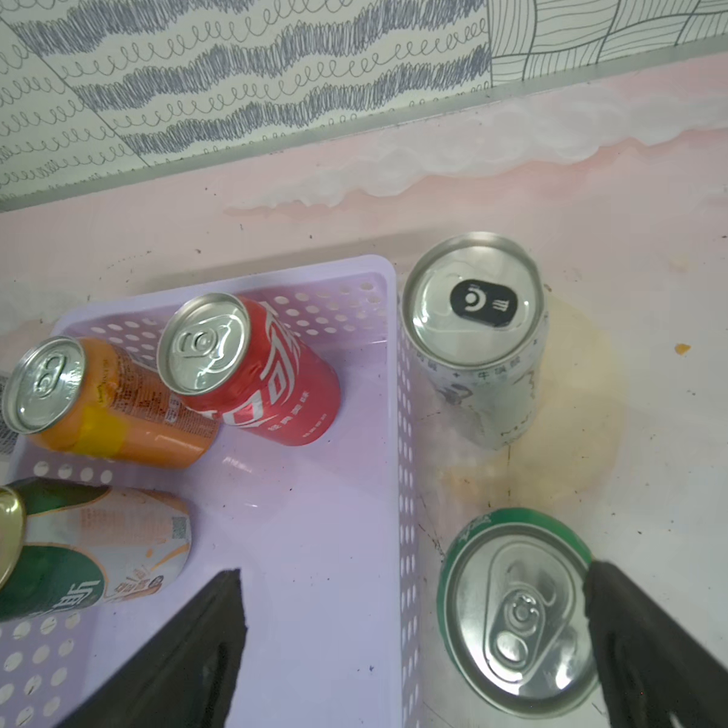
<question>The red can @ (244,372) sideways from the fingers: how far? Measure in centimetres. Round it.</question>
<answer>9 centimetres to the left</answer>
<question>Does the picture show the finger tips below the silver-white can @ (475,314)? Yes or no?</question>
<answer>yes</answer>
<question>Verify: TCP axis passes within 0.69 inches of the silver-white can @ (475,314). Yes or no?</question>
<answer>no</answer>
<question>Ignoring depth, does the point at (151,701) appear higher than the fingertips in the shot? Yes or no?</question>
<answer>no</answer>
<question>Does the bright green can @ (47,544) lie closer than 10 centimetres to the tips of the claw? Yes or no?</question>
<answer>no</answer>
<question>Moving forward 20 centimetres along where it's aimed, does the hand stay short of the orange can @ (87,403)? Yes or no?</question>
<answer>no</answer>
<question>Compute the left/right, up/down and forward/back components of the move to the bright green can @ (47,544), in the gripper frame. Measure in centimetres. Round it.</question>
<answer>18 centimetres to the left, then 8 centimetres down, then 8 centimetres forward</answer>
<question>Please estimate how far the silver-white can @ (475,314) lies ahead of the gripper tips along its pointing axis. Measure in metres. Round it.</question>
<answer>0.08 metres</answer>
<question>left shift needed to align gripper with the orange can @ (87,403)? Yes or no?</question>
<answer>yes</answer>
